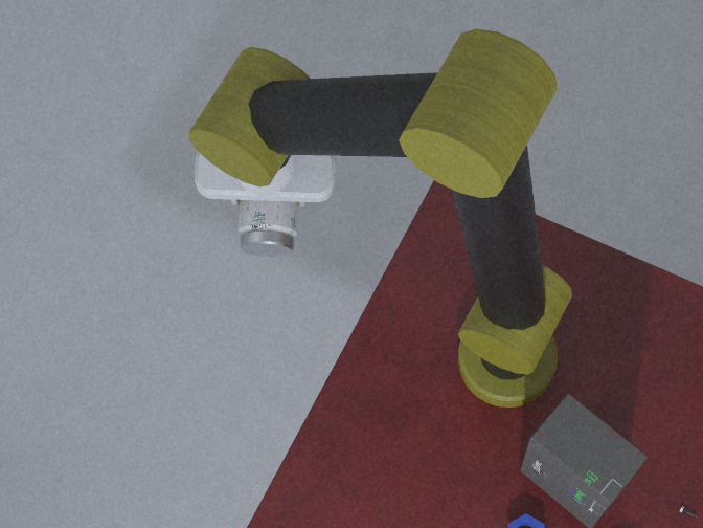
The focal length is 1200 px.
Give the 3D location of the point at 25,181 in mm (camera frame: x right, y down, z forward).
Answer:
(-668, -168, 2455)

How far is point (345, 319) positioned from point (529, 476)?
3.225ft

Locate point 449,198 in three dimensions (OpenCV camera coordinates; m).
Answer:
(0.122, -0.081, 1.495)

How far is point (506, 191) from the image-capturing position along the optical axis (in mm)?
957

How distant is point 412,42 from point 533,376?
4.233 ft

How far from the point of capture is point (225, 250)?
236.9 cm

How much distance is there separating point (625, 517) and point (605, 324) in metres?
0.225

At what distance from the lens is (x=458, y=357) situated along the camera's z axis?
139.4cm

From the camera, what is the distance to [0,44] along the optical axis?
258.1 cm

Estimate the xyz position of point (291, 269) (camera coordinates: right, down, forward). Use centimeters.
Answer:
(-11.7, 1.1, 234.5)

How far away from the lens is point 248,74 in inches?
41.90

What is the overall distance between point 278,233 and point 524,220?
35.5 centimetres

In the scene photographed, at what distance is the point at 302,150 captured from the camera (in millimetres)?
1029

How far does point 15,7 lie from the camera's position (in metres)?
2.613

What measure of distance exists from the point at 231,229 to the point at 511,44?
1.547 meters

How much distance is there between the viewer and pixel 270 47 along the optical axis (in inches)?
99.68

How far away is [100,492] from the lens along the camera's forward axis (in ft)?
7.246

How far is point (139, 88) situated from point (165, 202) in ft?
0.899
